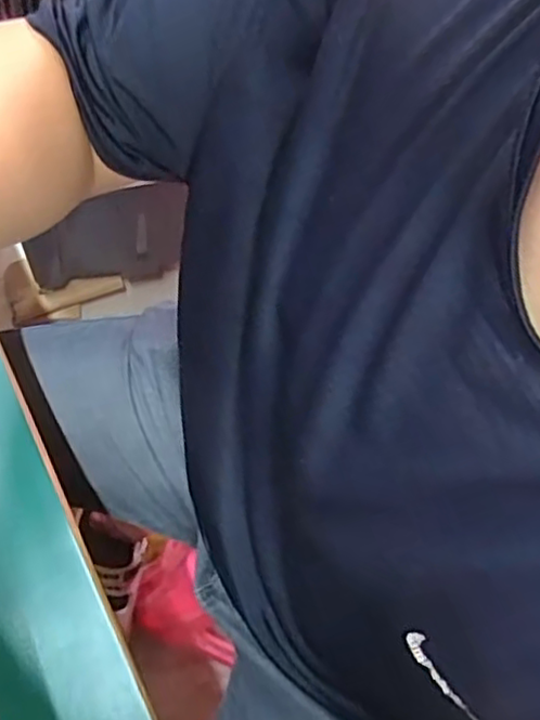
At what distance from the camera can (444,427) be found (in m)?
0.261

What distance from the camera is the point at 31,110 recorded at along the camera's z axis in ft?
0.929

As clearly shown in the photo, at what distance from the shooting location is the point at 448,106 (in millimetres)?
233

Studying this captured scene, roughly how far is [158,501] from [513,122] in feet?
1.594

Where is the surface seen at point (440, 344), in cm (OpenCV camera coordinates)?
(5.6, -0.7, 25.6)

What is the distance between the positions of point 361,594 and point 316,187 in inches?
7.26

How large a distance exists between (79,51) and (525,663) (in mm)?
298

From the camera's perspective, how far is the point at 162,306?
0.642 meters

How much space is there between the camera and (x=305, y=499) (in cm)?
34.9

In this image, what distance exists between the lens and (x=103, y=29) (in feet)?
0.969

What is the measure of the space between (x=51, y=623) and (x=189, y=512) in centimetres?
21.6

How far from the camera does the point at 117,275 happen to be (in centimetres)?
124.4

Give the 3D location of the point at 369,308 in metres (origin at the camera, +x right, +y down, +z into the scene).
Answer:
(0.035, -0.021, 0.273)

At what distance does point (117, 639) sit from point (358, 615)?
6.20 inches

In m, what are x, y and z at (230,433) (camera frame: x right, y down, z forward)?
(-0.027, 0.041, 0.412)

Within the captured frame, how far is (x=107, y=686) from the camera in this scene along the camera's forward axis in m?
0.407

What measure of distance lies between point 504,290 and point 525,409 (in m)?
0.038

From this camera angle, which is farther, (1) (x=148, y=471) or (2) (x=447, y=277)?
(1) (x=148, y=471)

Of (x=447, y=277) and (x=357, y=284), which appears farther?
(x=357, y=284)

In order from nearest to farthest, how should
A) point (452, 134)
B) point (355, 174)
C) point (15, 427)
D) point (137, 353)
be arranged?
point (452, 134), point (355, 174), point (15, 427), point (137, 353)

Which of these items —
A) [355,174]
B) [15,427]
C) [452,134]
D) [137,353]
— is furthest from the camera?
[137,353]

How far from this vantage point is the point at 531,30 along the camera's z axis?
21.5 cm

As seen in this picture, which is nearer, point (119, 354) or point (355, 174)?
point (355, 174)
